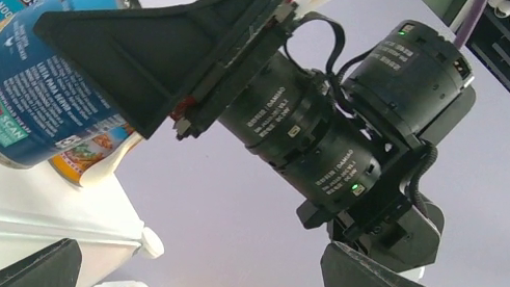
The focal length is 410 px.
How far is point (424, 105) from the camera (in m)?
0.239
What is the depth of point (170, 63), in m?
0.199
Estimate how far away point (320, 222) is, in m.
0.285
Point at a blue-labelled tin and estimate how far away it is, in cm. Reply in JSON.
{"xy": [24, 105], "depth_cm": 21.9}
